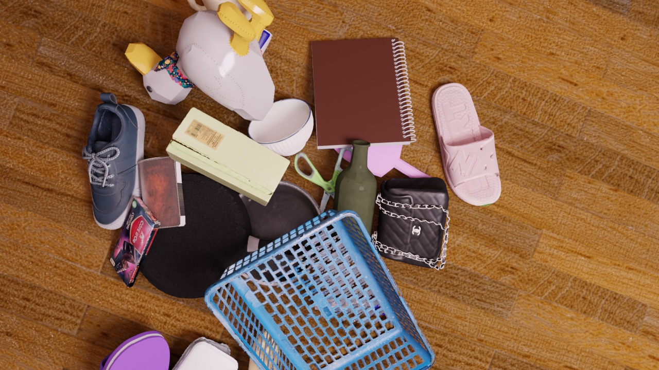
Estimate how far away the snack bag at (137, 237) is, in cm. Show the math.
Edge pixels: (139, 198), (129, 287)
Real size ≈ 15.7 cm
Apparent size = sqrt((139 - 129)^2 + (287 - 198)^2) = 90 px
Focal length ≈ 470 px
Distance from the camera = focal length * real size / apparent size = 470 * 15.7 / 90 = 82.0 cm
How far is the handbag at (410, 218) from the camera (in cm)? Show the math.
Edge pixels: (410, 178), (410, 264)
Real size ≈ 15.0 cm
Apparent size = 264 - 178 = 86 px
Distance from the camera = focal length * real size / apparent size = 470 * 15.0 / 86 = 82.0 cm
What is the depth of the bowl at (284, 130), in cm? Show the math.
Edge pixels: (248, 127), (313, 127)
Real size ≈ 11.6 cm
Apparent size = 313 - 248 = 65 px
Distance from the camera = focal length * real size / apparent size = 470 * 11.6 / 65 = 83.9 cm
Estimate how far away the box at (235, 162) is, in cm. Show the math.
Edge pixels: (176, 129), (278, 184)
Real size ≈ 19.5 cm
Apparent size = sqrt((278 - 176)^2 + (184 - 129)^2) = 116 px
Distance from the camera = focal length * real size / apparent size = 470 * 19.5 / 116 = 79.0 cm
